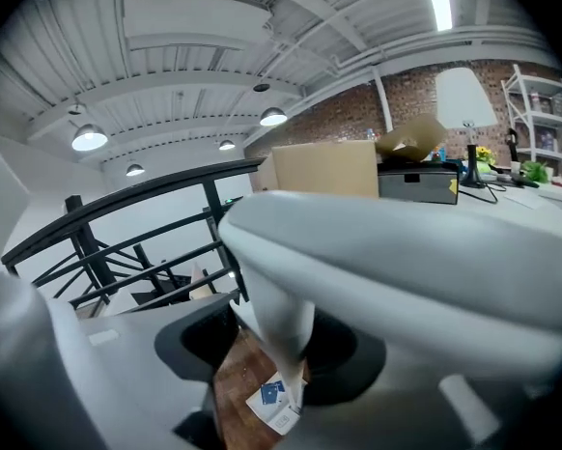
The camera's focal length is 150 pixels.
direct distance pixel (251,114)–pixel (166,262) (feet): 16.4
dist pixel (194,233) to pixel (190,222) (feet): 17.5
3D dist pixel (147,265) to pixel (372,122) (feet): 17.5
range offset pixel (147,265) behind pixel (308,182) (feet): 6.8
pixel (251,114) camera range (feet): 12.9
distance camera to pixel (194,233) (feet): 16.8
